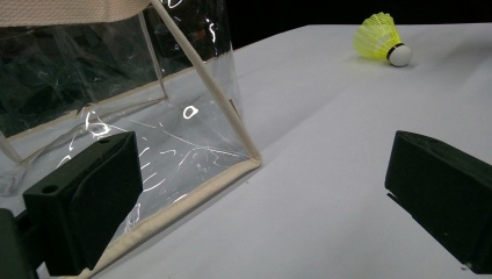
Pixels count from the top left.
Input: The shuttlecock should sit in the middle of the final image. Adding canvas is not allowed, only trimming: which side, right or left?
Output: left
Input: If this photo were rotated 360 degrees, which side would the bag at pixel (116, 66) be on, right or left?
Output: left
